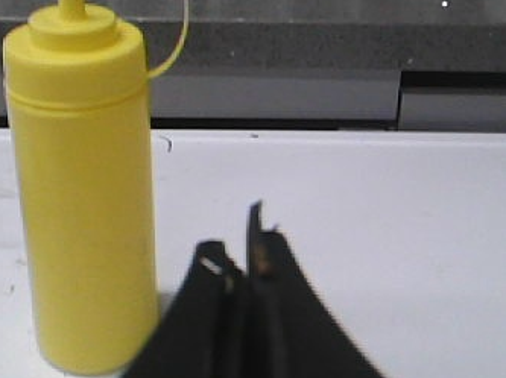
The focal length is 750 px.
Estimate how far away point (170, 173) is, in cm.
54.9
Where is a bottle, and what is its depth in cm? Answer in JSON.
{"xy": [76, 78], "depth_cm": 30.8}
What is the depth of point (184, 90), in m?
0.613
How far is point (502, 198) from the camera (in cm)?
51.9
